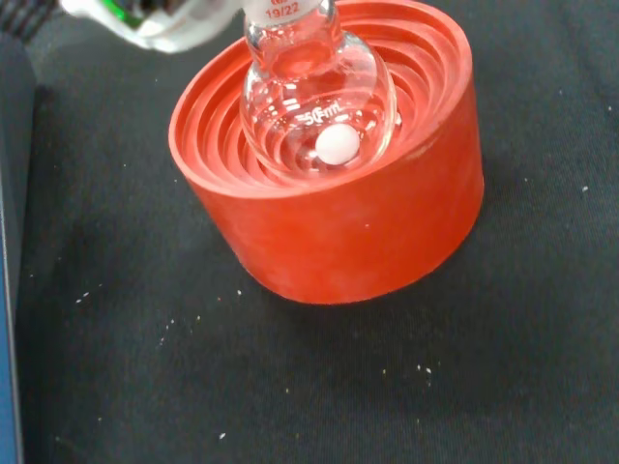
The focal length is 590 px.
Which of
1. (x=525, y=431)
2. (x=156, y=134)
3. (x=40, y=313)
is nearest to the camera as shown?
(x=525, y=431)

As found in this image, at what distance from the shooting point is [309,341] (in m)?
0.180

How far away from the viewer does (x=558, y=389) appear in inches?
5.90

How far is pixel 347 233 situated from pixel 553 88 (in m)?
0.113

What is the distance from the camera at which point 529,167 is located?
0.653 feet

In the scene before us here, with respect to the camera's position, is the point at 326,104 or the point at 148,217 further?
the point at 148,217

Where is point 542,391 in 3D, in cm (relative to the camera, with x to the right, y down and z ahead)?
(5.8, 4.0, 15.1)

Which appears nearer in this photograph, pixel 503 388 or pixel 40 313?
pixel 503 388

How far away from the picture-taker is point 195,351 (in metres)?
0.190

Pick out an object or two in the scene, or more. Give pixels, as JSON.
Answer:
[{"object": "small clear round-bottom flask", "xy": [314, 101]}, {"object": "red ribbed ring stand", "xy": [368, 222]}]

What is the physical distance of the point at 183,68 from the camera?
31.1 cm

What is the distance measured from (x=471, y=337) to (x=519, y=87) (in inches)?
4.32

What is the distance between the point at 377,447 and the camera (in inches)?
6.04

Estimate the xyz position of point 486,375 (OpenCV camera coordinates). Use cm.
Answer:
(4.6, 3.8, 15.8)

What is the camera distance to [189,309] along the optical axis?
0.202 metres

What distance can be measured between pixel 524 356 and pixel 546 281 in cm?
2.5

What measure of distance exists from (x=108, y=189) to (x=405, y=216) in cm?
15.1

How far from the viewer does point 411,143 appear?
15.0cm
